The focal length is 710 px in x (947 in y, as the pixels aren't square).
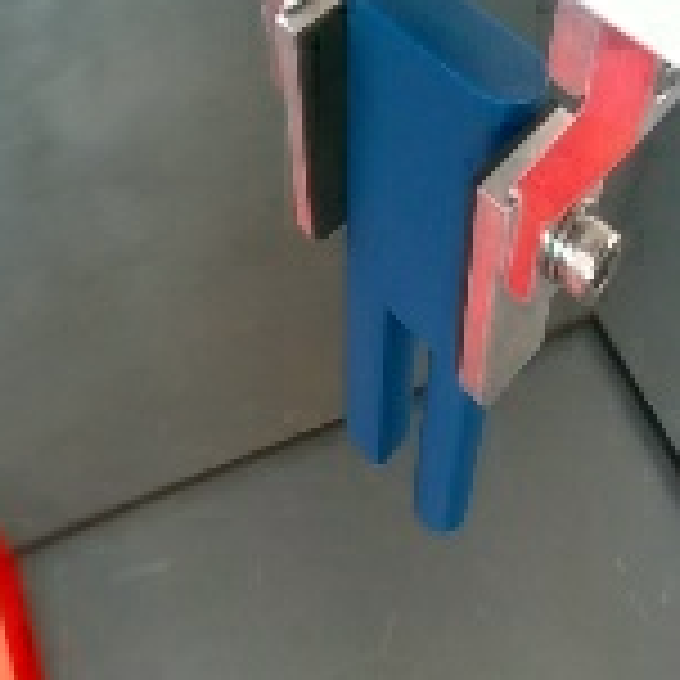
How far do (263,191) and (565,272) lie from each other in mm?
267

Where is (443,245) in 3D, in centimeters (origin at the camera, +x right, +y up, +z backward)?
(2.0, 1.3, -13.2)

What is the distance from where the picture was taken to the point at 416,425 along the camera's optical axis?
1.277 feet

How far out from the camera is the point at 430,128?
124mm

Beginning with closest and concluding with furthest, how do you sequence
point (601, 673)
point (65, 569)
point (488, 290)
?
point (488, 290), point (601, 673), point (65, 569)

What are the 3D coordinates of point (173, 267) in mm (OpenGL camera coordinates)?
(-81, 26, -351)

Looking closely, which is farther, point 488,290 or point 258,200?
point 258,200

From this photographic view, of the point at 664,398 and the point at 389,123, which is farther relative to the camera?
the point at 664,398

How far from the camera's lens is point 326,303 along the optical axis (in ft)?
1.23

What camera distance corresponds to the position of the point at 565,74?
0.10m

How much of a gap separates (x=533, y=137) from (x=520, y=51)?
1.6 cm

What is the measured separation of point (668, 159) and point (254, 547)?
29.0 cm

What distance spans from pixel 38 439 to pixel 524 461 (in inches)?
9.78

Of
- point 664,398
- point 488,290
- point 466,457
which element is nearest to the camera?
point 488,290

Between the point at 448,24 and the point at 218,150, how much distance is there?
243 millimetres

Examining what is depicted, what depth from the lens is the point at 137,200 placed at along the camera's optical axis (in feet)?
1.13

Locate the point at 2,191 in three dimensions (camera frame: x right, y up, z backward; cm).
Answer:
(-15.2, 5.0, -32.8)

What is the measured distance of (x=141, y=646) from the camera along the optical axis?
1.068 ft

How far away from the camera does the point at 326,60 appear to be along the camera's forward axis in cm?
13.4

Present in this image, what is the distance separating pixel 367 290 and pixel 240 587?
0.21 metres

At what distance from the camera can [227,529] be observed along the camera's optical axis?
356mm

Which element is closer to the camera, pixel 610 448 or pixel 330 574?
pixel 330 574

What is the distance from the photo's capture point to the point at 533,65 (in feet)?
0.38
